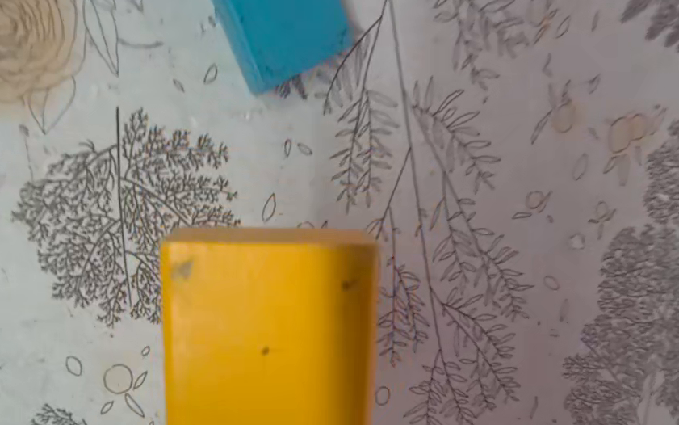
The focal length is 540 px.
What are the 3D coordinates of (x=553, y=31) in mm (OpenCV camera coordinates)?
(67, -53, 198)

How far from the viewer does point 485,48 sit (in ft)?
0.623

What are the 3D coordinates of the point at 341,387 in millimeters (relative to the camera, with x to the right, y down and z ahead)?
(0, 22, 72)

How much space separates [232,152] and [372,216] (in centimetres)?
5.0

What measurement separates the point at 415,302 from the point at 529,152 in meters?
0.061

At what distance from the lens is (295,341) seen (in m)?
0.071

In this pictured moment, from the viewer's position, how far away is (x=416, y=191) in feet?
0.613

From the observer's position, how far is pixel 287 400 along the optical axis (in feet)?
0.232

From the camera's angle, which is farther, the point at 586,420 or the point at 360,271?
the point at 586,420

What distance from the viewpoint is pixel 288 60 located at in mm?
153

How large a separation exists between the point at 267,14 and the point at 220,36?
18 millimetres

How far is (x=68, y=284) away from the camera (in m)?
0.150

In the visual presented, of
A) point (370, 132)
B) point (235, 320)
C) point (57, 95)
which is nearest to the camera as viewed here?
point (235, 320)

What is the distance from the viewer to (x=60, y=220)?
148 millimetres

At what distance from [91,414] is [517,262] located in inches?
6.03

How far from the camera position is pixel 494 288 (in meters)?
0.202

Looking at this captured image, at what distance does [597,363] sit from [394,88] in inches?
5.12

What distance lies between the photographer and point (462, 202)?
0.194 m

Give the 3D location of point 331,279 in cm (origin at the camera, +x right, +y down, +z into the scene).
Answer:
(-0.1, 0.8, 7.1)

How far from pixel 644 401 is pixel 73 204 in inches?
9.03

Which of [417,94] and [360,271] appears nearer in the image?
[360,271]

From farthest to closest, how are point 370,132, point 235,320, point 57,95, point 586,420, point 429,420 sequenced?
point 586,420 → point 429,420 → point 370,132 → point 57,95 → point 235,320

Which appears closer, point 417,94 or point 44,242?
point 44,242
